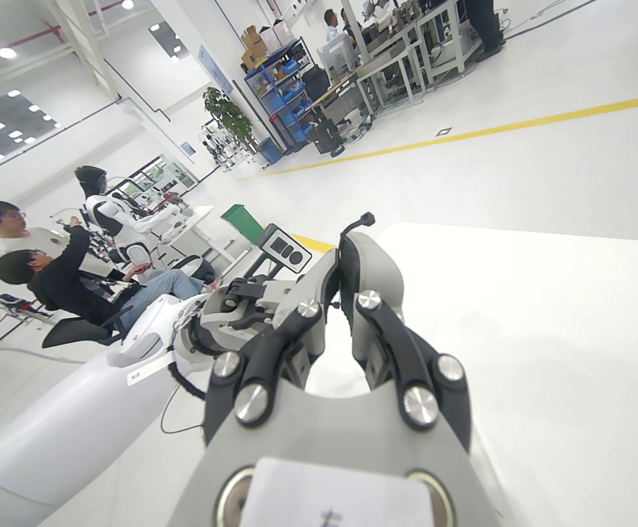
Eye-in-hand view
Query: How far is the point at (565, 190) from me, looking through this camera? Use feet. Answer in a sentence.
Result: The distance between the lens and the point at (565, 190) is 3.8 ft.
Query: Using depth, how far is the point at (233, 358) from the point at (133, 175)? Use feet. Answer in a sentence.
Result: The point at (133, 175) lies at a distance from the point at (233, 358) of about 23.5 ft.
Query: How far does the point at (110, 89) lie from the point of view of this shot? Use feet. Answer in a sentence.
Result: In this image, the depth of the point at (110, 89) is roughly 16.4 ft.
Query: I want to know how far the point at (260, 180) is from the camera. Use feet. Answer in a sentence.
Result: The camera is separated from the point at (260, 180) by 15.1 ft.
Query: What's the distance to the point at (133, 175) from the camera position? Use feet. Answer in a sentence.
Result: The depth of the point at (133, 175) is 17.0 ft.
